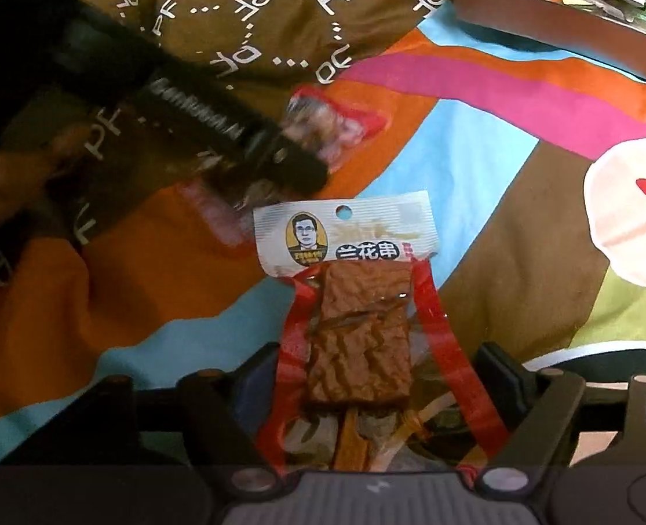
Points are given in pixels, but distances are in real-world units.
The estimated distance from the spot at pixel (428, 237) to the spot at pixel (150, 111) is 12.9 cm.
By my estimate, the spot at pixel (381, 197) is 19.6 cm from the camera.
The extra depth of the spot at pixel (458, 121) over the spot at pixel (150, 111) is 10.0 cm.
In this image, the depth of the spot at pixel (448, 312) is roughly 17.4 cm.
Of the spot at pixel (379, 186) and the spot at pixel (542, 255), the more remote from the camera is the spot at pixel (379, 186).
Along the camera's viewing axis, the spot at pixel (428, 237) is 19.0 cm out.
